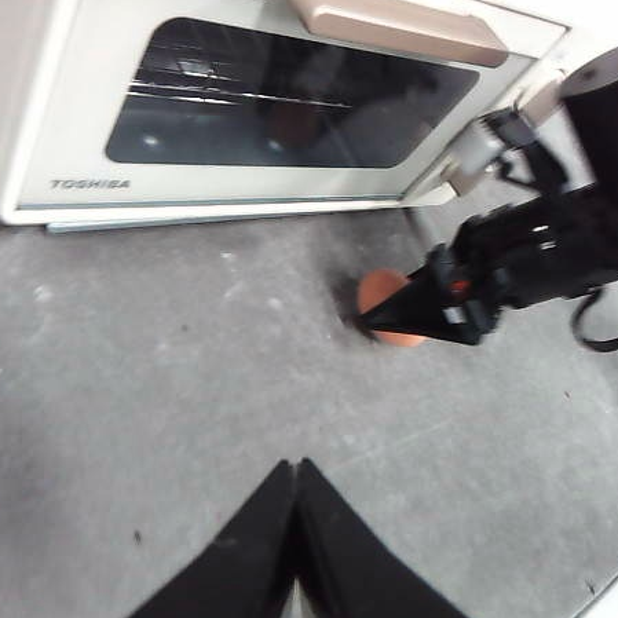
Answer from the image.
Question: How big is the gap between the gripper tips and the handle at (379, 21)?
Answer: 21.0 cm.

